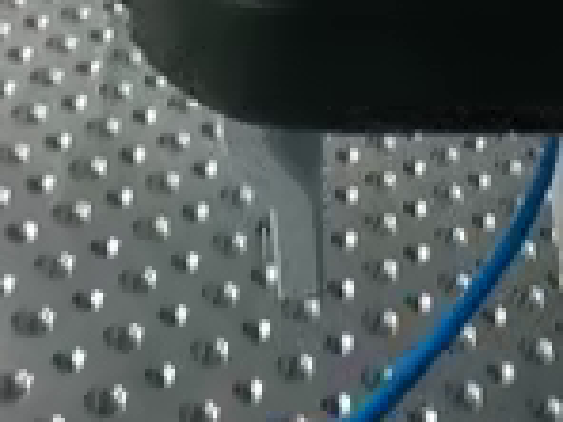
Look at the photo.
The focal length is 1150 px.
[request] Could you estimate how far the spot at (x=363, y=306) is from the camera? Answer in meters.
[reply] 0.29 m
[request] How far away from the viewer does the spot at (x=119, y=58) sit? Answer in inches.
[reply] 14 in
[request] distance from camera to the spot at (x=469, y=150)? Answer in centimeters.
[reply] 35 cm
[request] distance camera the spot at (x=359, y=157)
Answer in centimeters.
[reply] 34 cm
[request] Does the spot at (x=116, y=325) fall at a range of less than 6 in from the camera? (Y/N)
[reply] N
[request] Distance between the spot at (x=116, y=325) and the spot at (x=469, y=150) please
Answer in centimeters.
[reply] 14 cm
